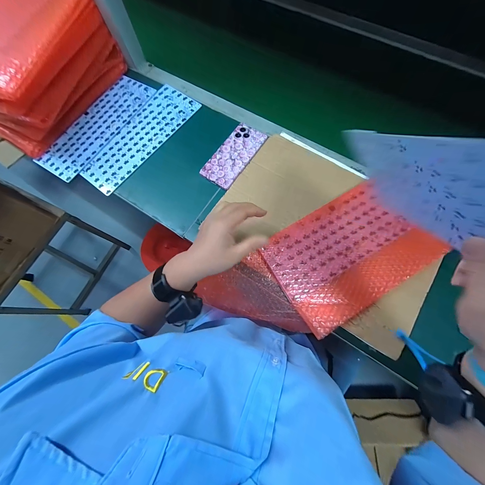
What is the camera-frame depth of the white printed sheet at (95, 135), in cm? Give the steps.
Opposite edges: (50, 172), (143, 84)
Real span across the view ~ 30.9 cm
Span in pixels = sqrt((143 - 50)**2 + (172 - 84)**2) = 128 px
Focal length ~ 210 px
Depth = focal length * real span / span in pixels = 210 * 30.9 / 128 = 50.7 cm
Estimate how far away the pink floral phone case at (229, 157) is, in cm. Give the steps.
Opposite edges: (254, 129), (212, 182)
Real span across the view ~ 15.0 cm
Span in pixels = sqrt((254 - 212)**2 + (182 - 129)**2) = 68 px
Depth = focal length * real span / span in pixels = 210 * 15.0 / 68 = 46.3 cm
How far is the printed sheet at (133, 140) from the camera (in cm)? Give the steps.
Opposite edges: (90, 184), (184, 94)
Real span across the view ~ 30.4 cm
Span in pixels = sqrt((184 - 90)**2 + (184 - 94)**2) = 130 px
Depth = focal length * real span / span in pixels = 210 * 30.4 / 130 = 49.1 cm
